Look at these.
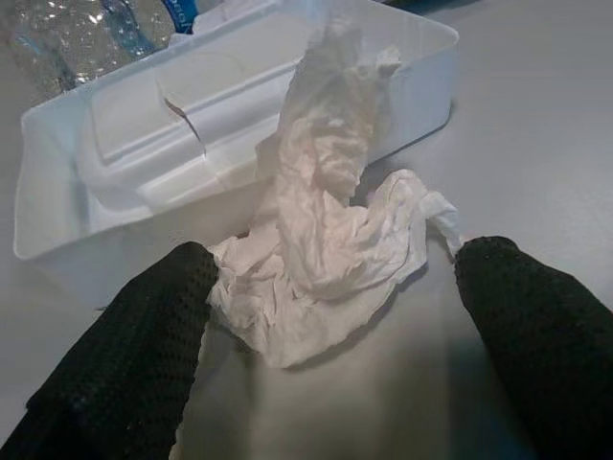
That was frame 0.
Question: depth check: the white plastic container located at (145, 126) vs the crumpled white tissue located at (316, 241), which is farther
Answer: white plastic container

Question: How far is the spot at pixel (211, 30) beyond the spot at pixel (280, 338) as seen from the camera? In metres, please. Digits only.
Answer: 0.096

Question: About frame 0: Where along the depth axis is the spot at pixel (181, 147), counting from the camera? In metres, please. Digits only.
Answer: 0.130

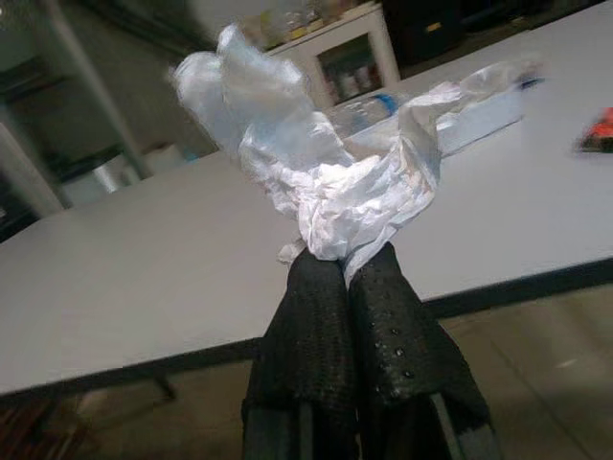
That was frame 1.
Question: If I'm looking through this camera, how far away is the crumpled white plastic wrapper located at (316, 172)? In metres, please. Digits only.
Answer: 0.106

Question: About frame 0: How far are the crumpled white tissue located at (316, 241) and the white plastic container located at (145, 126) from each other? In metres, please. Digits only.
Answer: 0.088

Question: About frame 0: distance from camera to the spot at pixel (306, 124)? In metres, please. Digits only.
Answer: 0.092

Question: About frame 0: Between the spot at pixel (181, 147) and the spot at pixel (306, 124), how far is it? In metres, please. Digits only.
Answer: 0.057

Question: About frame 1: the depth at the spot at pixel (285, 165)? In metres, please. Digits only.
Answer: 0.108

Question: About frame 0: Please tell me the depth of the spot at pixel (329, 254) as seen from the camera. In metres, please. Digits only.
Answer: 0.086

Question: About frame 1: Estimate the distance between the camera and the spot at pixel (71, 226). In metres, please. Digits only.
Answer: 0.774

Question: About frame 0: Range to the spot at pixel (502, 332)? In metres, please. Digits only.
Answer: 0.076

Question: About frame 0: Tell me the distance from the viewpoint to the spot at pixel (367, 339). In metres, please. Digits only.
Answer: 0.093

